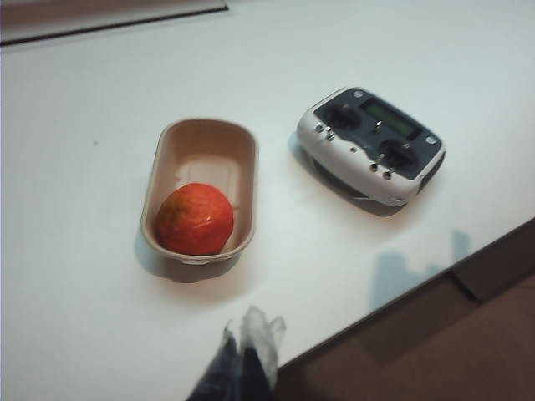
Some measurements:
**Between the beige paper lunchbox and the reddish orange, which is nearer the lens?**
reddish orange

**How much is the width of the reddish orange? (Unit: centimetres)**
7.6

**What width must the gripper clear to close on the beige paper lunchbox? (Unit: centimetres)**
11.2

